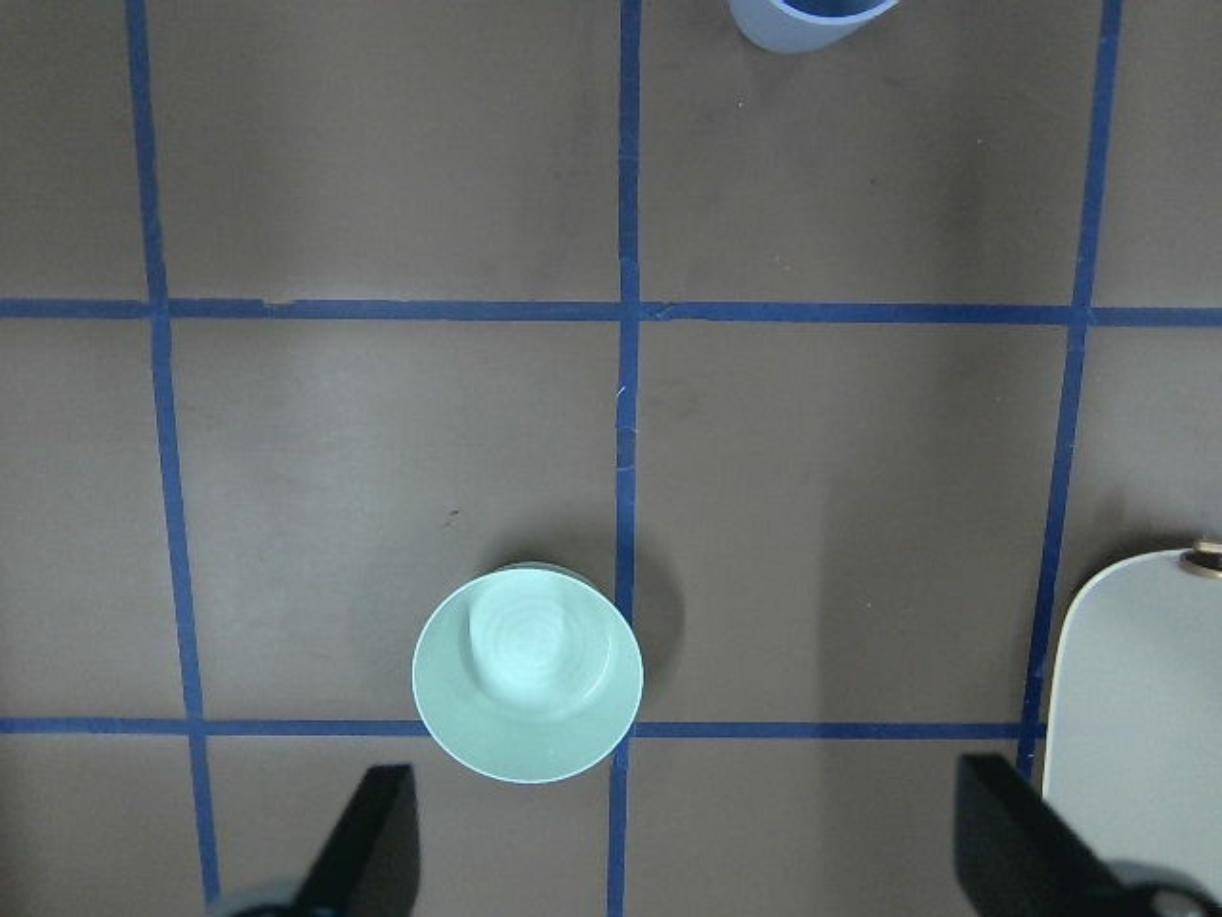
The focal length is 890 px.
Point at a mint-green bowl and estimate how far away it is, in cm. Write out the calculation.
Position in the image: (527, 677)
Endpoints: (449, 597), (607, 755)
Size in pixels = √((607 − 449)² + (755 − 597)²) = 223 px
Physical size ≈ 11.8 cm
Distance = focal length × physical size ÷ size in pixels = 890 × 11.8 ÷ 223 = 47.1 cm
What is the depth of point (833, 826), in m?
0.527
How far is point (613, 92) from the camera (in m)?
0.440
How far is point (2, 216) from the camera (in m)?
0.451
